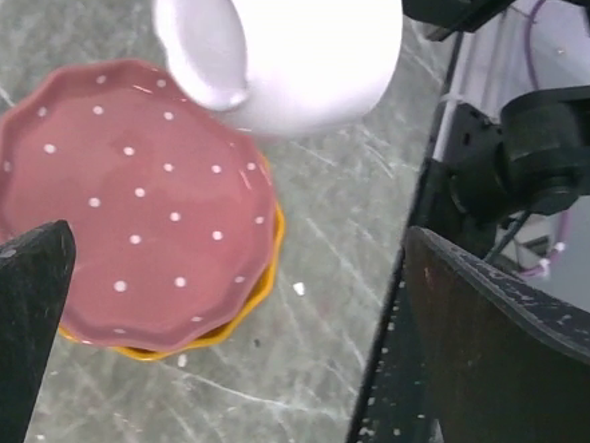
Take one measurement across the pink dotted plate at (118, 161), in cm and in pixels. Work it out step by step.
Actual span ~ 19.2 cm
Edges: (42, 84), (225, 321)
Span in the image = sqrt((225 - 42)**2 + (321 - 84)**2) = 299 px
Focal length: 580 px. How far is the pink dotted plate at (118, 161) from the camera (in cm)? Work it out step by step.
Distance = focal length * actual span / span in the image = 580 * 19.2 / 299 = 37.2 cm
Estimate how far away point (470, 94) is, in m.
0.61
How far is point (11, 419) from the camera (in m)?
0.12
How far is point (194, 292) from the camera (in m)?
0.39
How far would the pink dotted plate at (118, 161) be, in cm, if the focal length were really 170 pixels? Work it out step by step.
Distance = focal length * actual span / span in the image = 170 * 19.2 / 299 = 10.9 cm
